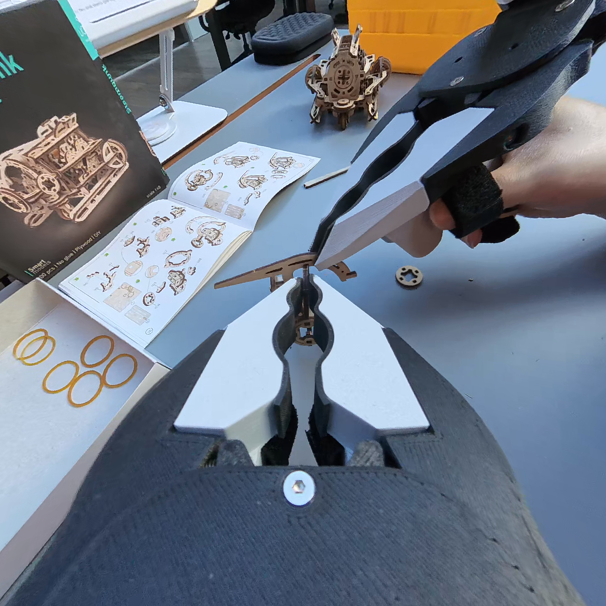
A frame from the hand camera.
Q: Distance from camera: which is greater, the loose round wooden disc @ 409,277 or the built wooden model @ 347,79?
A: The built wooden model
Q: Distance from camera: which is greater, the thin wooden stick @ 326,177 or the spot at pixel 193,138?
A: The spot at pixel 193,138
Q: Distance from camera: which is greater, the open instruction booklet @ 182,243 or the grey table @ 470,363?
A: The open instruction booklet
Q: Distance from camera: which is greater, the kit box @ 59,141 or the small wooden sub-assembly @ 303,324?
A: The kit box
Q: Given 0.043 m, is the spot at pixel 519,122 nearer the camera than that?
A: Nope
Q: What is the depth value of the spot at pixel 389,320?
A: 21.2 cm
